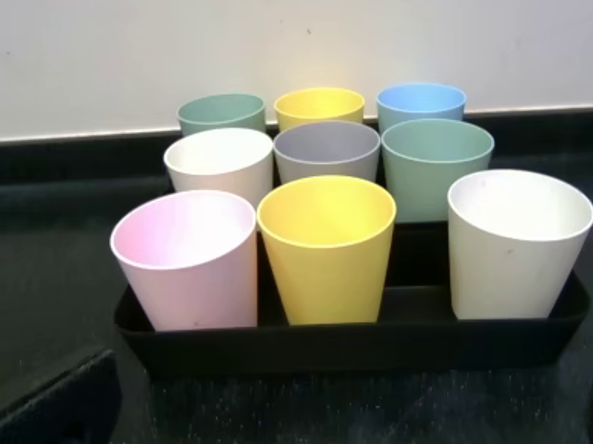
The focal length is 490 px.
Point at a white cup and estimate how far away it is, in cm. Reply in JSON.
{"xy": [517, 241], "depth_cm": 24.2}
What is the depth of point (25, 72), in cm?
46.9
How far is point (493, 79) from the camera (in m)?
0.50
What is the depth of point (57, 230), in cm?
44.7
